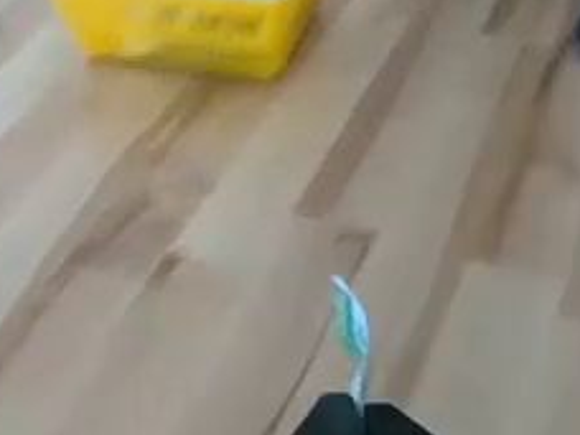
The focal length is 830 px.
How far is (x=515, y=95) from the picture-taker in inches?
18.06

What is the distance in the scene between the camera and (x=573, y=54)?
483 mm

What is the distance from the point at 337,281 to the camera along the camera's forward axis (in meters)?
0.366

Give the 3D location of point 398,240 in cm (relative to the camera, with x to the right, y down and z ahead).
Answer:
(5.0, 1.1, 38.4)

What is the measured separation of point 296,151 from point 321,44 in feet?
0.330

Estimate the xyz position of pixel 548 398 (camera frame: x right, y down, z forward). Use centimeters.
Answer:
(10.1, 7.1, 31.6)

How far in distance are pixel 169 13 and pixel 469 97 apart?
172 mm

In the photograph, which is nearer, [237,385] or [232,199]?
[237,385]

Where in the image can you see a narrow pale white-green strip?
(349, 326)

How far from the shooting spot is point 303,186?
1.360ft

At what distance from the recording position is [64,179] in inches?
16.95

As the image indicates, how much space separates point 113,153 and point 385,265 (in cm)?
16.4

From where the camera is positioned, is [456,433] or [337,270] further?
[337,270]

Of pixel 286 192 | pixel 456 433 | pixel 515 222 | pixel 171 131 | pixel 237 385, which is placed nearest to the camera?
pixel 456 433

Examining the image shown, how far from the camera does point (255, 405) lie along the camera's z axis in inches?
12.65

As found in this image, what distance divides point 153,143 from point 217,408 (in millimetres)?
176

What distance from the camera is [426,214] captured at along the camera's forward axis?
0.395 metres

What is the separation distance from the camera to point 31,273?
38.2 centimetres
